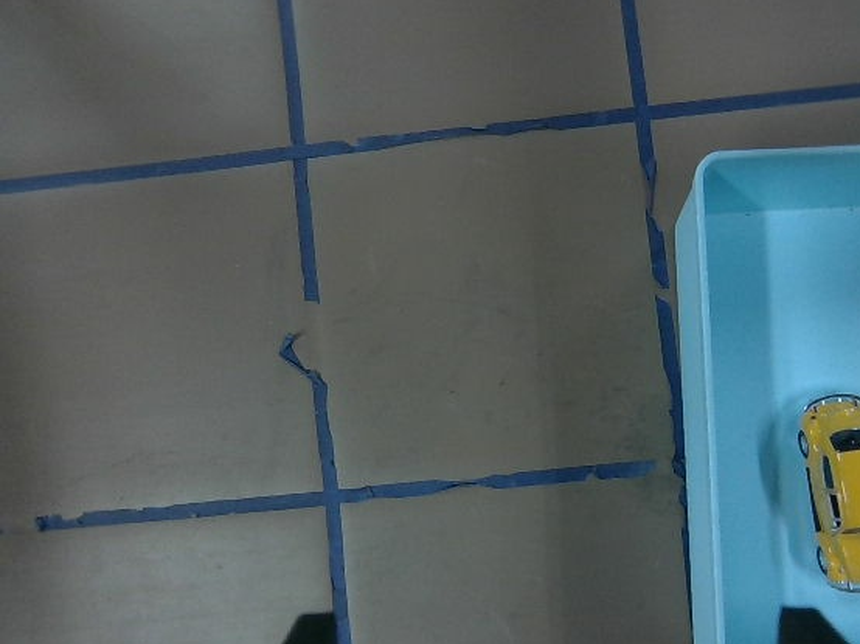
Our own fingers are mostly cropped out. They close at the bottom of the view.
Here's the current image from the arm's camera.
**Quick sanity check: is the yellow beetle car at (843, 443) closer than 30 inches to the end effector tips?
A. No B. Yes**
B

